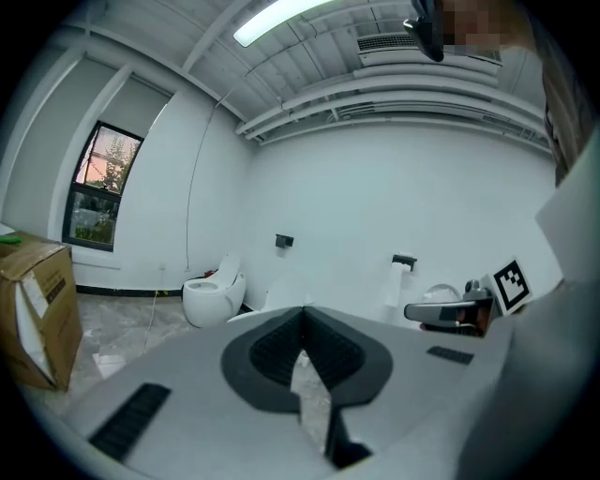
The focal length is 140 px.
estimated depth of pixel (177, 216): 139 centimetres
pixel (234, 206) vs pixel (376, 208) depth delta: 92 centimetres
pixel (232, 176) distance from viewpoint: 193 centimetres
pixel (298, 235) depth from viewpoint: 146 centimetres
pixel (258, 138) observed depth: 197 centimetres
